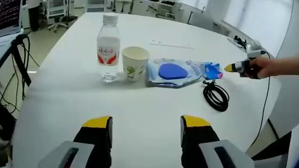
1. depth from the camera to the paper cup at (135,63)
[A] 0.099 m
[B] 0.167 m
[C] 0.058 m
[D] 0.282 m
D
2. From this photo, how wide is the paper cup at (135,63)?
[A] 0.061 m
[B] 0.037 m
A
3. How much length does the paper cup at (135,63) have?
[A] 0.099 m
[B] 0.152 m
A
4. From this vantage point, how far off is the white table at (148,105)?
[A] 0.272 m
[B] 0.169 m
A
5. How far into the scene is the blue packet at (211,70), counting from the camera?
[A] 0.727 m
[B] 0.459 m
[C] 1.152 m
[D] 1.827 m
B
